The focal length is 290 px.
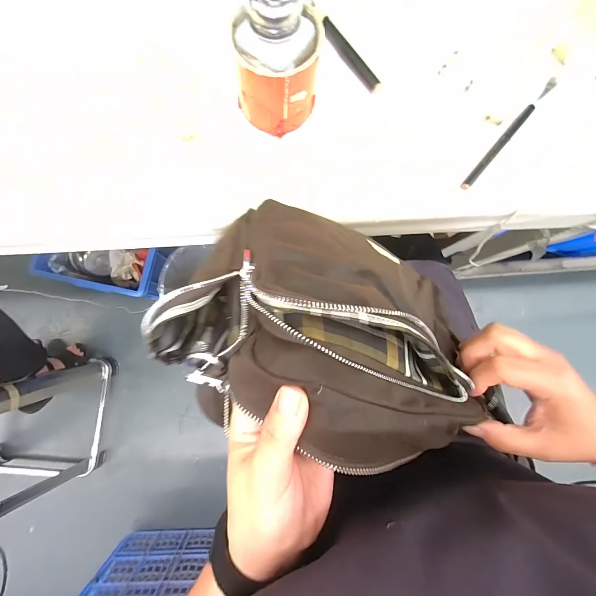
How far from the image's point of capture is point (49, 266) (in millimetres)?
887

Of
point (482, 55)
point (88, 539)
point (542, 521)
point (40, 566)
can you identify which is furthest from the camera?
point (88, 539)

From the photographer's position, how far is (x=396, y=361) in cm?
20.2

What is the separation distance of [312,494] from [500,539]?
104 millimetres

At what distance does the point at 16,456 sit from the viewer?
98.7 centimetres

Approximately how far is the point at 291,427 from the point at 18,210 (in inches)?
20.57

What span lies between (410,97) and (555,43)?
152 mm

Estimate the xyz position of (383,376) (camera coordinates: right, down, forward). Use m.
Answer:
(0.054, 0.051, 0.185)

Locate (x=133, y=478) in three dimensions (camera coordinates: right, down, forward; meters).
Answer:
(-0.912, 0.996, 1.562)

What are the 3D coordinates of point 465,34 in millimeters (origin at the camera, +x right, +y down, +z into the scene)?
(177, -280, 309)

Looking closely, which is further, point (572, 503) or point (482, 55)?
point (482, 55)

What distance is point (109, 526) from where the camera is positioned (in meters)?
1.51

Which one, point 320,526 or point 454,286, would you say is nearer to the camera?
point 320,526

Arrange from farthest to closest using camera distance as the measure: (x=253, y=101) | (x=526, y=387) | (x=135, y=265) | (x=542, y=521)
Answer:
(x=135, y=265)
(x=253, y=101)
(x=526, y=387)
(x=542, y=521)

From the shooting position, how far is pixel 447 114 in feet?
1.07

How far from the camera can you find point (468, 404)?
24.3 cm

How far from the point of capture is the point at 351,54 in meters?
0.31

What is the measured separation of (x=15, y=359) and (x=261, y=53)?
87.6 centimetres

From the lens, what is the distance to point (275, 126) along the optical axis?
294mm

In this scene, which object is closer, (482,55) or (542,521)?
(542,521)

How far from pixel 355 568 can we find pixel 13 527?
1.93 metres

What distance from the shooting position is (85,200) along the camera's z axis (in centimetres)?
47.3

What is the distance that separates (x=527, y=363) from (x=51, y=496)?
6.480 ft
